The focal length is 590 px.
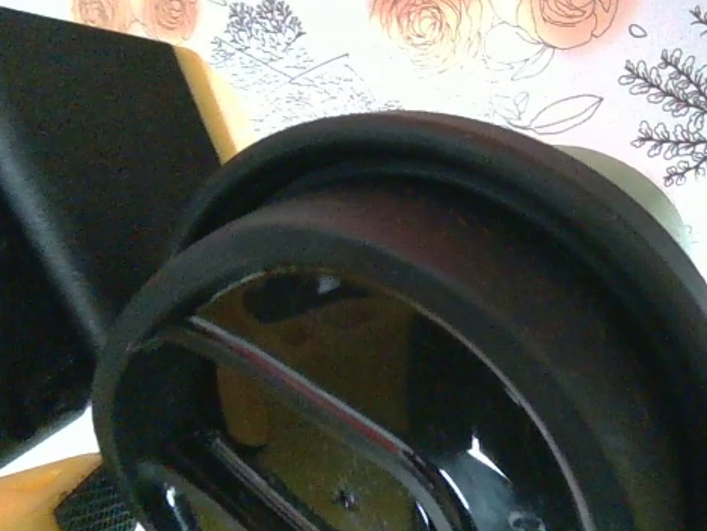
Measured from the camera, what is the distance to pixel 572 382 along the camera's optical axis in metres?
0.057

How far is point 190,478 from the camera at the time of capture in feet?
0.294

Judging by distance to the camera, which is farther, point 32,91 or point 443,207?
point 32,91

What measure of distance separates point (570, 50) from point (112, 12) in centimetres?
18.2

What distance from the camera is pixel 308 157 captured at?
0.077 metres

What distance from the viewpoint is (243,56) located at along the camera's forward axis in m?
0.211

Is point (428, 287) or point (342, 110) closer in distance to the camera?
point (428, 287)

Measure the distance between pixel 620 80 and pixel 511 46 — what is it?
3.2 cm

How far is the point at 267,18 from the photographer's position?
0.660 feet

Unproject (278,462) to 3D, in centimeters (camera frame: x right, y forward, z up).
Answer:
(-1.1, 8.7, -2.8)

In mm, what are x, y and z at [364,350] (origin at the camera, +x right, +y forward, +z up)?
(1, 70, -10)

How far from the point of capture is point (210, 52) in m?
0.219

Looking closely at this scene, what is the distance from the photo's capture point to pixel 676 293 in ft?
0.201

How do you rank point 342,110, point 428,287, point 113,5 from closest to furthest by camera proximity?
1. point 428,287
2. point 342,110
3. point 113,5

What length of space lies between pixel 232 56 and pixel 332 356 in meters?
0.170

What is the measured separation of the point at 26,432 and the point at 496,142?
8.3 cm

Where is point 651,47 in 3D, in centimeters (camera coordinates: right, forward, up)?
(7.6, 14.1, 5.6)

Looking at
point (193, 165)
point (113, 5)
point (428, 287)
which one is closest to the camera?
point (428, 287)

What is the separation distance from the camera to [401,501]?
0.250 feet

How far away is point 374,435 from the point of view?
0.071m

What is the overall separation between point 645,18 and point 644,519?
0.129 m
